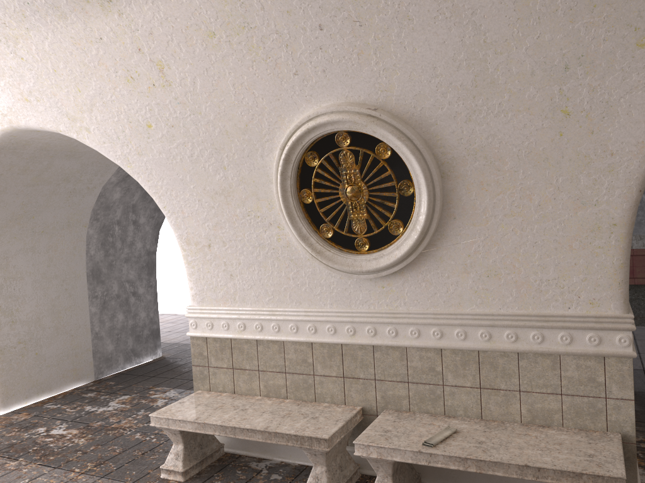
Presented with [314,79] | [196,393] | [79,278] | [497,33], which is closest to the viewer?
[497,33]

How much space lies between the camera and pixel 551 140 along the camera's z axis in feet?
10.7

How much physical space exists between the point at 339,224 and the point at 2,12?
2802mm

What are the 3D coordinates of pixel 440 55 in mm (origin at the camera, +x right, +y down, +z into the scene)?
(680, -1075, 3215)

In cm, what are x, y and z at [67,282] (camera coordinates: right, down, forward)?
(-313, 50, 686)

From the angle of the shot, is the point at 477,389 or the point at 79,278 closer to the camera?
the point at 477,389

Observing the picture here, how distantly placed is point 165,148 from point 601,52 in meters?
3.06

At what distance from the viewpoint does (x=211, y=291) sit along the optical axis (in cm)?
465

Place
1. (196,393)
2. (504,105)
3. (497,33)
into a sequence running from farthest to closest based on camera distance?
(196,393) > (504,105) > (497,33)

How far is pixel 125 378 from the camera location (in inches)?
284

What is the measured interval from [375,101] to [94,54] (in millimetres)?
2056

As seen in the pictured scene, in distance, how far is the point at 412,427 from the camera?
3.66 meters

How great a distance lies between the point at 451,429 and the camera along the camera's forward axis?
3555mm

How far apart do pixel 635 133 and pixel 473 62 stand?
3.16 ft

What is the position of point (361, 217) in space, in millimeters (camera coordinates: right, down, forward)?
(271, -165, 3905)

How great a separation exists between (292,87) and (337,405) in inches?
91.4

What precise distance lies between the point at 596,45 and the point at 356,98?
138 cm

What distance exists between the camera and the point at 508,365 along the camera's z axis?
12.0 feet

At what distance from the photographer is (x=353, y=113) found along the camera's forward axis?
3.55 m

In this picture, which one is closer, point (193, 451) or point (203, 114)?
point (203, 114)

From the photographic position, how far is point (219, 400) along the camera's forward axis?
176 inches

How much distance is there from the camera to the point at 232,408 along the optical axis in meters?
4.26

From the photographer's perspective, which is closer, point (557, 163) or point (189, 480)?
point (557, 163)
